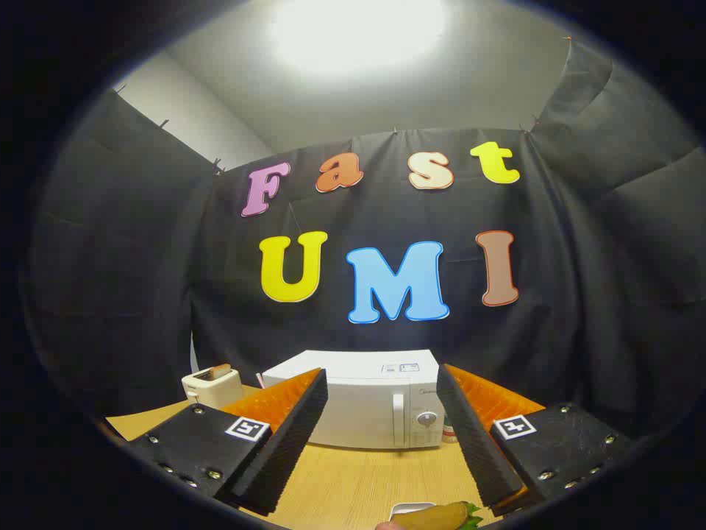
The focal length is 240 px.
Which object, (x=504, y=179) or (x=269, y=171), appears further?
(x=269, y=171)

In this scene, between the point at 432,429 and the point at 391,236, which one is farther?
the point at 391,236

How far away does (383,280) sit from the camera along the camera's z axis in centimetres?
83.6

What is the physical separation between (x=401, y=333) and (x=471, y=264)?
1.200ft

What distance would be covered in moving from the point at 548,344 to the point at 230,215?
5.120ft

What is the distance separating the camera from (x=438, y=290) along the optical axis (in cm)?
76.8

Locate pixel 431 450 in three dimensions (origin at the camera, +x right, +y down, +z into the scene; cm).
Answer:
(16.1, 48.8, 37.0)

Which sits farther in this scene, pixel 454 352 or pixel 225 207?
pixel 225 207

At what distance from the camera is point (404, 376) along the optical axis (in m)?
0.42

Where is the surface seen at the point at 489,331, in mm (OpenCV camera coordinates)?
(456, 258, 691)

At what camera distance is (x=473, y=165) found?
854 millimetres

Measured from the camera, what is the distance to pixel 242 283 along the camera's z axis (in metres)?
0.99

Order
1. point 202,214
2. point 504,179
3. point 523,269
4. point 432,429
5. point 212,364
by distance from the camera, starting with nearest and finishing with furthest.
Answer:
1. point 432,429
2. point 523,269
3. point 504,179
4. point 212,364
5. point 202,214

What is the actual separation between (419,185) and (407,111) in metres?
1.70

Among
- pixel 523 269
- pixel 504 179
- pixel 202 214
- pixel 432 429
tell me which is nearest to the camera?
pixel 432 429

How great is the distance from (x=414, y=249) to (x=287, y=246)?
52.0 cm

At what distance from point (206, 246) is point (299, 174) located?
0.63 meters

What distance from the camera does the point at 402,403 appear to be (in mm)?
389

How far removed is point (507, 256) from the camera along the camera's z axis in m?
0.72

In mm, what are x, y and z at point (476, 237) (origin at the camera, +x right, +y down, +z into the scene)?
(436, -117, 771)

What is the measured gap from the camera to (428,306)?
76.7 cm

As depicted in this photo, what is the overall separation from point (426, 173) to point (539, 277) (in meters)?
0.65

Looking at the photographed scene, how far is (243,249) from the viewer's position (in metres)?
1.05
